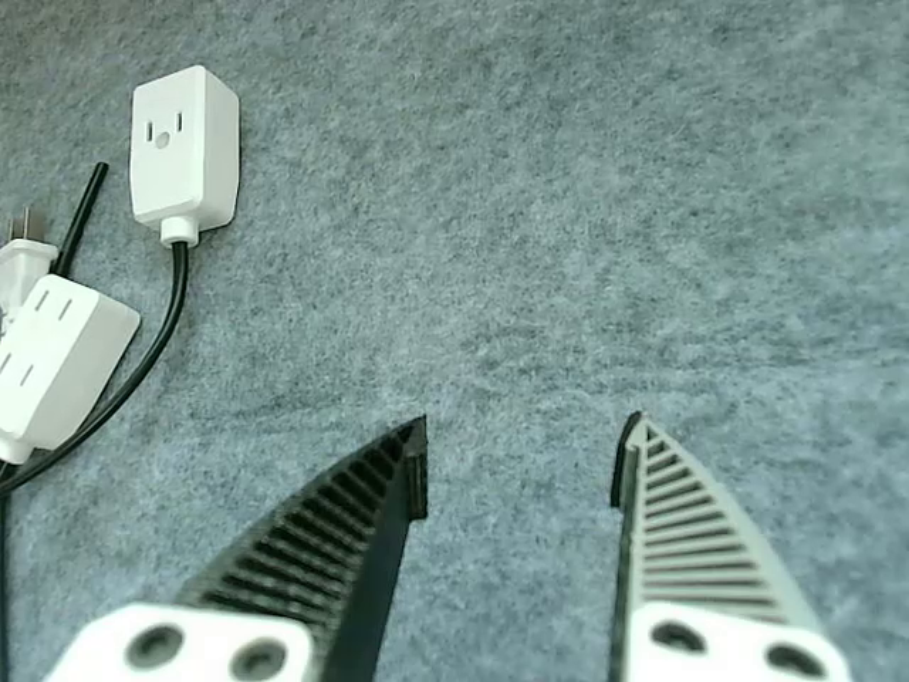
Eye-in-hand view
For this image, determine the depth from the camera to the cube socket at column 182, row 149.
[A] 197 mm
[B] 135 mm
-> [A]
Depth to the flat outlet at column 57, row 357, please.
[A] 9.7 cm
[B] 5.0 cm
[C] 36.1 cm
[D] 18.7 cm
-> [D]
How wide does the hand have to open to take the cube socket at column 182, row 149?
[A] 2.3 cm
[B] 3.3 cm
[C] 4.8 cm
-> [B]
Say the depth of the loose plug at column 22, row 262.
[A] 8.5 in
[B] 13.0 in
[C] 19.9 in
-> [A]
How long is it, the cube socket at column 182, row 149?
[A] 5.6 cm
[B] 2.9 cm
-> [A]
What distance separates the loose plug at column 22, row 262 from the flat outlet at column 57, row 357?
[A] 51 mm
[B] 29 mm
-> [A]
